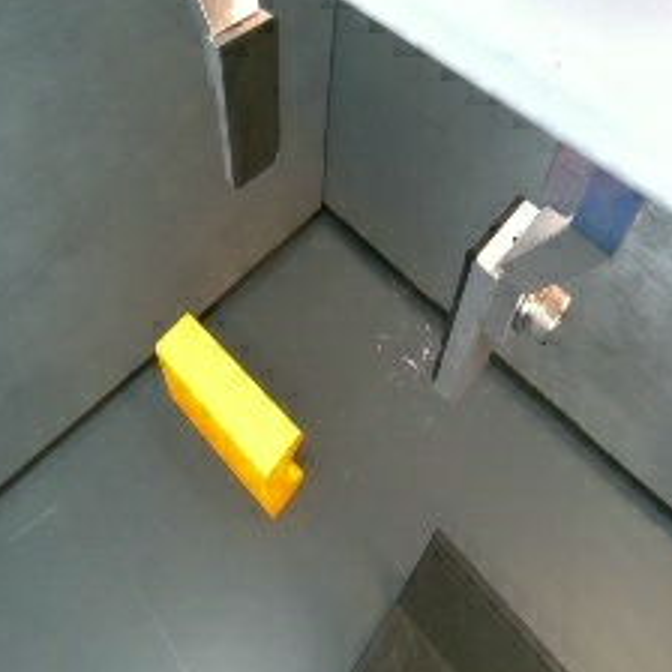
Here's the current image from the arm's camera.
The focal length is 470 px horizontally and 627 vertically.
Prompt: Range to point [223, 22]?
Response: 125 mm

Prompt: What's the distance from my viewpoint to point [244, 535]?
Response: 283 mm

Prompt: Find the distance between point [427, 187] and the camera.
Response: 368 mm

